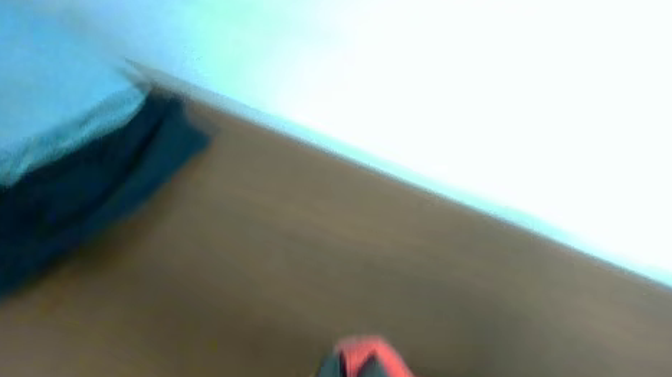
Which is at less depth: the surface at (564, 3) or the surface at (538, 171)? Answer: the surface at (564, 3)
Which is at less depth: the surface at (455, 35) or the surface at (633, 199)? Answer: the surface at (455, 35)
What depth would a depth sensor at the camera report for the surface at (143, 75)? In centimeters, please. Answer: 58.3 centimeters
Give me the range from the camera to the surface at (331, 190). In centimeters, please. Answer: 54.7 centimeters
